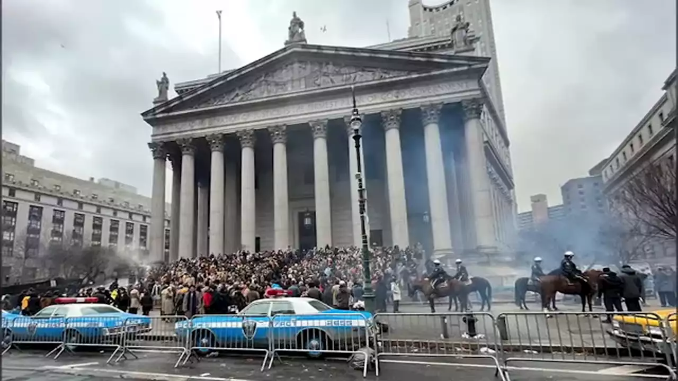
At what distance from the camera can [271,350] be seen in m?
8.58

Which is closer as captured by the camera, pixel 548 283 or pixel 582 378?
pixel 582 378

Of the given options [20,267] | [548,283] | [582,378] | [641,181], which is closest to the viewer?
[582,378]

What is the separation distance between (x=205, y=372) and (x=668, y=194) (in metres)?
24.9

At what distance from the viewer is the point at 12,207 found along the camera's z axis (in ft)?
188

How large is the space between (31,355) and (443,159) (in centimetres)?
2595

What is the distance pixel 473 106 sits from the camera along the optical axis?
26047 millimetres

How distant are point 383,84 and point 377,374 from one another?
74.2 ft

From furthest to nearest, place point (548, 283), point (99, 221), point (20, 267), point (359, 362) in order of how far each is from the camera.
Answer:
point (99, 221)
point (20, 267)
point (548, 283)
point (359, 362)

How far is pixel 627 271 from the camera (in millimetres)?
11180

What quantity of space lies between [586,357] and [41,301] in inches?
741

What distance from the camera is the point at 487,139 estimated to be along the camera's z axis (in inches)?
1890

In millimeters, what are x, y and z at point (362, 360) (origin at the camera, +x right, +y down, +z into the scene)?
(440, 3251, 8000)

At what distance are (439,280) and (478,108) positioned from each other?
15948mm

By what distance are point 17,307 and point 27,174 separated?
53431mm

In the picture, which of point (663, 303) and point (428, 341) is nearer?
point (428, 341)

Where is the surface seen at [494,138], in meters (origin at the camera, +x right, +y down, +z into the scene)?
(23.48, -7.88, 63.28)

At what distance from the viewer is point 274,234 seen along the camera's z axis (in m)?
30.0

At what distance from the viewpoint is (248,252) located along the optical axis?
2472cm

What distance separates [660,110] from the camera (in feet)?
131

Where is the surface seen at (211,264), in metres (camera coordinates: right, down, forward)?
(-6.90, 4.03, 22.69)

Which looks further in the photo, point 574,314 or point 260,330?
point 260,330

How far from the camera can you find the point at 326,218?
90.0 feet
